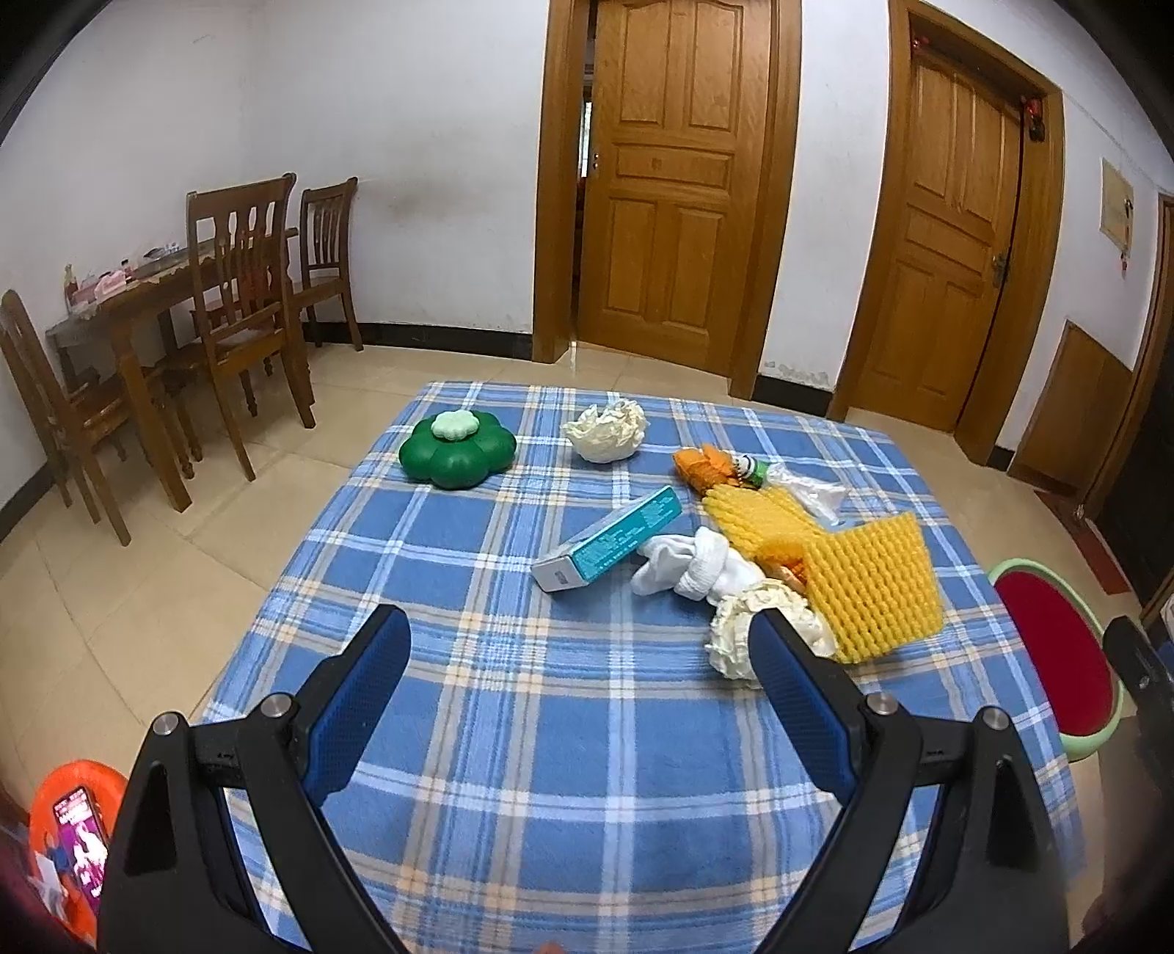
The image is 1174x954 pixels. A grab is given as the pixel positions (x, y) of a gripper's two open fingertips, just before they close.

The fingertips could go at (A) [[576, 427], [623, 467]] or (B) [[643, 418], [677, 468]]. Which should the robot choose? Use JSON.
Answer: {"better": "A", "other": "slips"}

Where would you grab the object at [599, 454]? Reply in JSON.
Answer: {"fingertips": [[564, 456], [653, 432]]}

